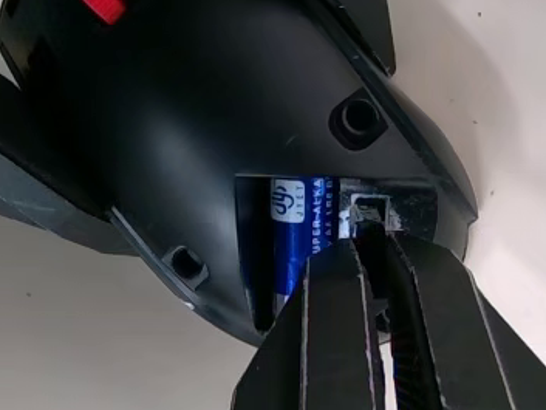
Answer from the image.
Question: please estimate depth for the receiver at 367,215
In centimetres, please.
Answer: approx. 11.1cm

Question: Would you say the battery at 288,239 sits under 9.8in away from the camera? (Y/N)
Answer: Y

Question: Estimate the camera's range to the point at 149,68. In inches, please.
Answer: approx. 4.3in

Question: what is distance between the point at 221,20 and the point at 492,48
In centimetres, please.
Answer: approx. 5.7cm

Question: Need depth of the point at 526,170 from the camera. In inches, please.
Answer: approx. 5.0in

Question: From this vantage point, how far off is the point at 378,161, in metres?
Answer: approx. 0.105m

